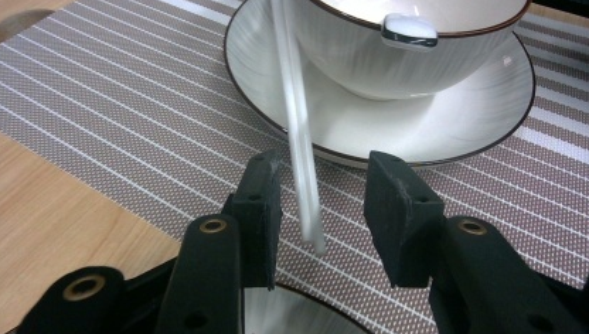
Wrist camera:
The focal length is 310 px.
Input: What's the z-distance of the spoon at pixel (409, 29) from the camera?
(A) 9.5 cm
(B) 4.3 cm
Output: (A) 9.5 cm
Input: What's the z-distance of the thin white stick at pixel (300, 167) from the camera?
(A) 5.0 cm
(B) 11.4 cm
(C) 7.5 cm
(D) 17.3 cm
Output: (B) 11.4 cm
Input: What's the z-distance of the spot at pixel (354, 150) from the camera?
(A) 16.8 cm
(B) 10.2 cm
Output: (A) 16.8 cm
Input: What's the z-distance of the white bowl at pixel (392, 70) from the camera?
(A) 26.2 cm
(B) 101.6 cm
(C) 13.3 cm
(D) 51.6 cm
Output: (C) 13.3 cm
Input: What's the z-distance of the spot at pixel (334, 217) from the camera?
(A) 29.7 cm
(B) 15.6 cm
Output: (B) 15.6 cm
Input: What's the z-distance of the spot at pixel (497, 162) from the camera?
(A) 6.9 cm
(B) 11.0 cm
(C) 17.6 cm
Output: (C) 17.6 cm
